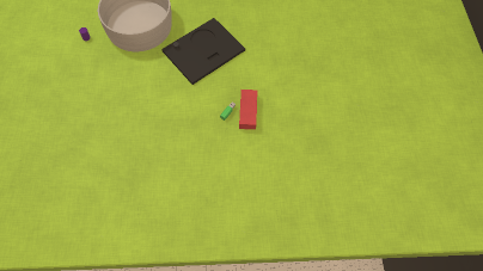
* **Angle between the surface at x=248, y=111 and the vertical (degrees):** 90
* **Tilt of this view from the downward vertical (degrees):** 26
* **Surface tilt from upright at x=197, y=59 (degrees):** 90
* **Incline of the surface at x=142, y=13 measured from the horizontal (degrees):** 0
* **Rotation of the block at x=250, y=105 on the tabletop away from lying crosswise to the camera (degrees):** 87
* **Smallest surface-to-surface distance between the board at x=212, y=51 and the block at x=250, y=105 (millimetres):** 75
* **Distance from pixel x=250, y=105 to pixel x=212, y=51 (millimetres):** 150
